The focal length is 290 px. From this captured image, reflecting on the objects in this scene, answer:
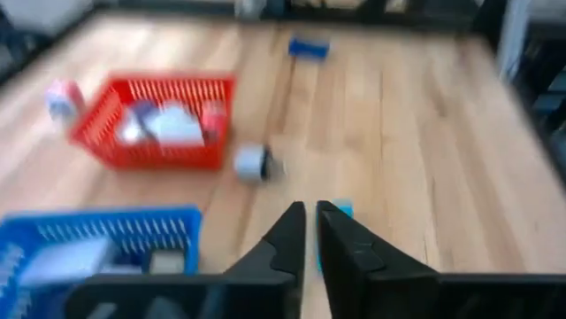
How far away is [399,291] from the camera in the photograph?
4.6 cm

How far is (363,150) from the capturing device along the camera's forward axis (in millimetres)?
334

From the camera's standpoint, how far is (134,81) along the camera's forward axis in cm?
33.7

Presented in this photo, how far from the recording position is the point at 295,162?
0.32 meters

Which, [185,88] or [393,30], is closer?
[185,88]

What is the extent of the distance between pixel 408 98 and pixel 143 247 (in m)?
0.36

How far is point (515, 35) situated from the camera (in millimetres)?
418

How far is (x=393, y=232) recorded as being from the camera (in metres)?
0.27

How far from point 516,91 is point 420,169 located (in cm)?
22.6

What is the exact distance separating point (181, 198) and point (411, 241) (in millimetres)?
227

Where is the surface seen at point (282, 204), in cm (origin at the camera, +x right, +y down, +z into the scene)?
(-0.3, 4.2, 28.9)

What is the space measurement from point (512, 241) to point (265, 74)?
13.98 inches

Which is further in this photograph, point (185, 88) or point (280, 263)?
point (185, 88)

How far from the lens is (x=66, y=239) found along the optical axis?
0.751ft

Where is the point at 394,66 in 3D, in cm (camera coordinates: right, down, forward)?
(16.8, -14.7, 44.0)

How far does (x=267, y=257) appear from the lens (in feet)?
0.21

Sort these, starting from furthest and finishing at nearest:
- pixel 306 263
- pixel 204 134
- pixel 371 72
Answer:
pixel 371 72, pixel 204 134, pixel 306 263

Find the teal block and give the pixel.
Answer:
(348,209)
